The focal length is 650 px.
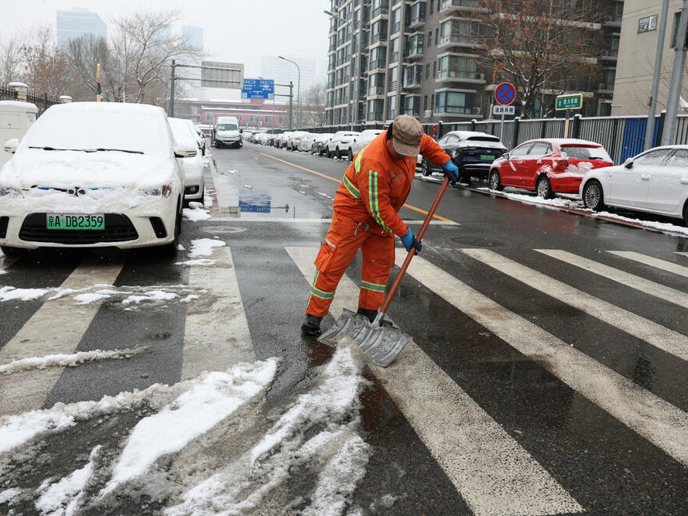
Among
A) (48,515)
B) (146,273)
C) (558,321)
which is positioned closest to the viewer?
(48,515)

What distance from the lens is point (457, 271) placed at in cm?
689

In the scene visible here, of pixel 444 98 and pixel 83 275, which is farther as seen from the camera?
pixel 444 98

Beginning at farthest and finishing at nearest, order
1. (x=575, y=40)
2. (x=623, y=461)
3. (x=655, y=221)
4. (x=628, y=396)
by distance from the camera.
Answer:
1. (x=575, y=40)
2. (x=655, y=221)
3. (x=628, y=396)
4. (x=623, y=461)

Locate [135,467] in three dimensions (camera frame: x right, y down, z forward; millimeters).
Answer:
(-860, 863, 2680)

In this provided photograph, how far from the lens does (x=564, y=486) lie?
8.77 ft

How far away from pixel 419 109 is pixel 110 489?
61.8m

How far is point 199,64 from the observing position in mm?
59790

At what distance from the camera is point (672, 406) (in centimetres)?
356

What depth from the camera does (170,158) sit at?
7.31 m

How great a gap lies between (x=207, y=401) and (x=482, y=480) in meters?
1.43

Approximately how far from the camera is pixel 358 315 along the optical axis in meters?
4.49

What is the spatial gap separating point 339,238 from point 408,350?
0.88 metres

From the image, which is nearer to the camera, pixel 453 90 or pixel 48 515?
pixel 48 515

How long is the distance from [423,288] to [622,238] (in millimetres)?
4947

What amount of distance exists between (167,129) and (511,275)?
14.4ft

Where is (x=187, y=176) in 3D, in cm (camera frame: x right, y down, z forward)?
(-260, -135, 1086)

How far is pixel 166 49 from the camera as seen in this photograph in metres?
51.6

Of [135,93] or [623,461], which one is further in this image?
[135,93]

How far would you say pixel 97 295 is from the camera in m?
5.32

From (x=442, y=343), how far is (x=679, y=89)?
42.1ft

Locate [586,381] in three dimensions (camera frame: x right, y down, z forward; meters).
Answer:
(1.43, 0.73, 3.86)

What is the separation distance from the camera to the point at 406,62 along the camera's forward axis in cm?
6504
